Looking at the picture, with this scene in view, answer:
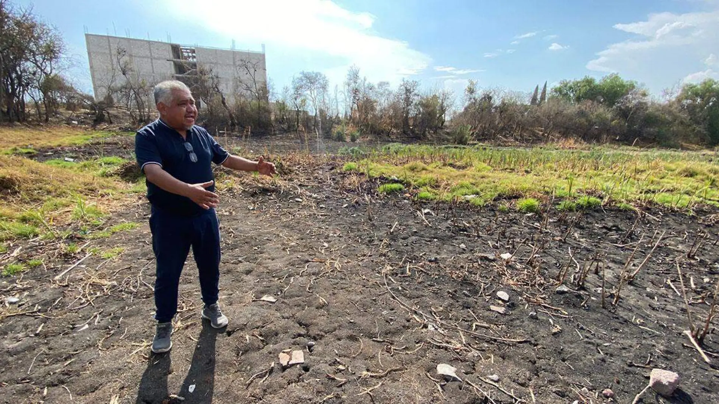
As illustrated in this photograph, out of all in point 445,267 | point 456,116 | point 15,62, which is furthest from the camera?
point 456,116

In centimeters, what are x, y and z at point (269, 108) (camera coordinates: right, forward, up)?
(-626, 2167, 652)

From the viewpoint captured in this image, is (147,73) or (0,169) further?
(147,73)

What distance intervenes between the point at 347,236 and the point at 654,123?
3891 cm

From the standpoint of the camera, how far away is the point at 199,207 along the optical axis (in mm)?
2055

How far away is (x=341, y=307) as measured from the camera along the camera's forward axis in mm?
2656

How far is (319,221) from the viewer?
4.76 meters

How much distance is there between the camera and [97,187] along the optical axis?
5.65 meters

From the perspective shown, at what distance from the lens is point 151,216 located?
6.63ft

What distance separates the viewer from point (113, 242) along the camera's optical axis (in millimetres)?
3740

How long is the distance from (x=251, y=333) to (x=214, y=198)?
1.13 meters

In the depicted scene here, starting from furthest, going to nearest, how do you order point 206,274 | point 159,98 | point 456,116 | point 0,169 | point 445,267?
point 456,116 > point 0,169 > point 445,267 > point 206,274 > point 159,98

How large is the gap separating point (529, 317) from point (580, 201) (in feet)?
11.7

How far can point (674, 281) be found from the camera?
3.14 meters

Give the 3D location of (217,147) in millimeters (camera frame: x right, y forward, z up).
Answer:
(-1069, 2334, 410)

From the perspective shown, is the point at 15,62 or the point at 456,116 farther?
the point at 456,116

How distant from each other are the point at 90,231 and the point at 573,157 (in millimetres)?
11739

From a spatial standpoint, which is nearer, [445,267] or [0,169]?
[445,267]

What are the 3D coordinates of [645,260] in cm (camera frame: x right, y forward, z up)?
(256, 279, -52)

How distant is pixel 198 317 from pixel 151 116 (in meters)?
26.6

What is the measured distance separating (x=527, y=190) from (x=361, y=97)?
63.2 feet

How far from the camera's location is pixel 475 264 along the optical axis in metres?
3.38

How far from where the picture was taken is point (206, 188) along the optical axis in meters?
2.06
